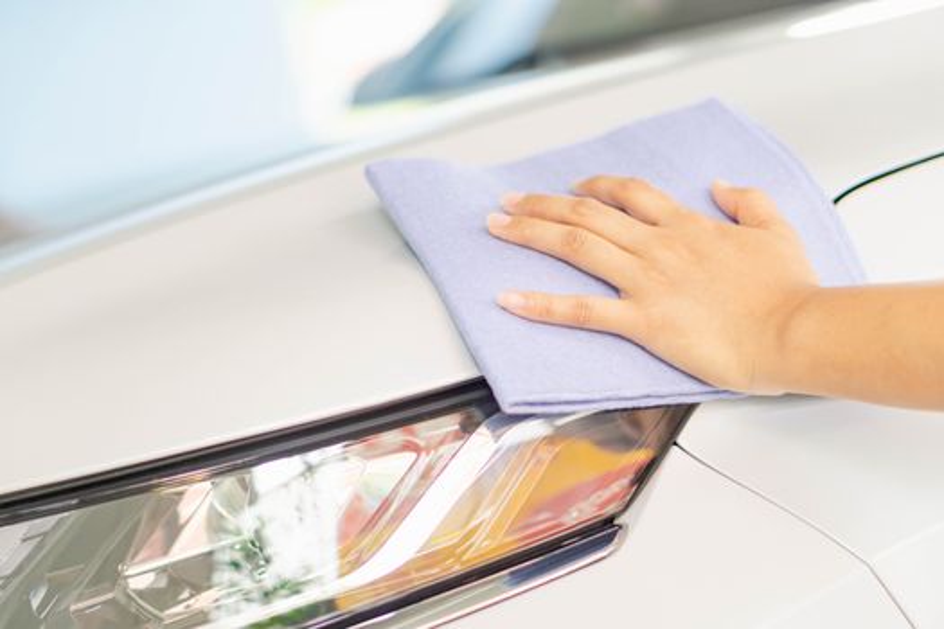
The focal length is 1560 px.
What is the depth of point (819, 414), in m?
0.760
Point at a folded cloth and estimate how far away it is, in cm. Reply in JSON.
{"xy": [500, 266], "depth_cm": 76.0}
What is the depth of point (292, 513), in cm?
69.3
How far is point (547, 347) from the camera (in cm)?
72.7
